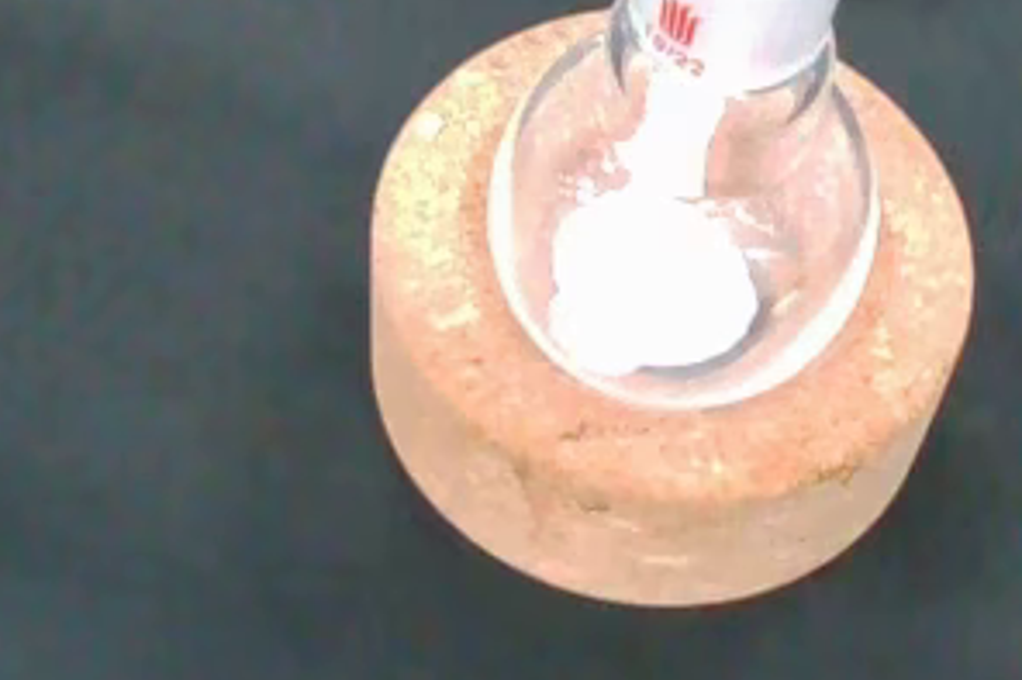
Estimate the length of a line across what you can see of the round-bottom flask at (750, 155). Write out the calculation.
Real span ~ 4.4 cm
Endpoints: (535, 89), (875, 194)
Apparent span = sqrt((875 - 535)**2 + (194 - 89)**2) = 356 px
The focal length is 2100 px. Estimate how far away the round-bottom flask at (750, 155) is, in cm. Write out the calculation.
Distance = focal length * real span / apparent span = 2100 * 4.4 / 356 = 26.0 cm
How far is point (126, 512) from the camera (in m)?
0.277
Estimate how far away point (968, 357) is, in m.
0.303
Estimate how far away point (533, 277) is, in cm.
26.1
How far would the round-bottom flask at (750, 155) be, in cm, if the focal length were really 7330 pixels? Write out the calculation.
Distance = focal length * real span / apparent span = 7330 * 4.4 / 356 = 90.6 cm
